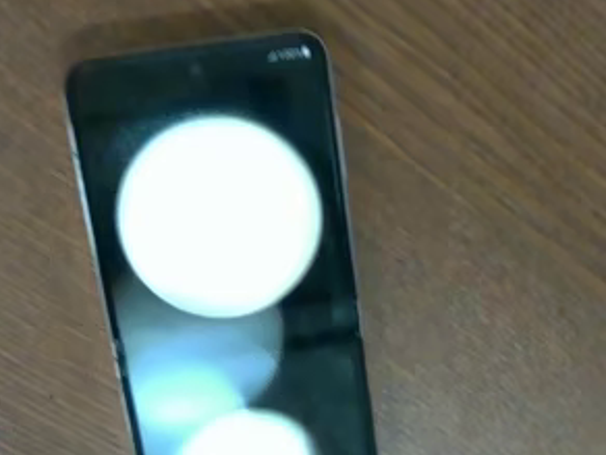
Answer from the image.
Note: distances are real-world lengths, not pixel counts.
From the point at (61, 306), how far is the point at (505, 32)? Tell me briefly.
About 15.3 centimetres, straight-line.
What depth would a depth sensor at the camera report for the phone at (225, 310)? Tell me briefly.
Maybe 19.4 centimetres.
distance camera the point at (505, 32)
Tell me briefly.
19.7 centimetres or so.
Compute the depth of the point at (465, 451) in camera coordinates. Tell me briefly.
Looks like 21.4 centimetres.
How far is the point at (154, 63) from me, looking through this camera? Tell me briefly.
Roughly 18.3 centimetres.
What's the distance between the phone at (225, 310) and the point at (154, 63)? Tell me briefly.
Best guess: 7.1 centimetres.
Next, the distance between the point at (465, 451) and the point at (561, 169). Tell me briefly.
Estimated: 9.4 centimetres.
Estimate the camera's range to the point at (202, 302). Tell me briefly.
Its depth is about 19.3 centimetres.
